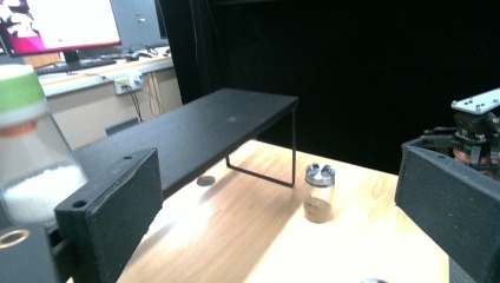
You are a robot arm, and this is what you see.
How broad is the brown jar seen at (318, 195)?
A) 56 mm
B) 31 mm
Answer:
A
Let me know the length of the brown jar seen at (318, 195).
A) 125 mm
B) 32 mm
C) 63 mm
Answer:
A
Estimate the real-world distance between the brown jar seen at (318, 195) and the green-lidded jar seen at (28, 146).
A) 442 mm
B) 248 mm
Answer:
A
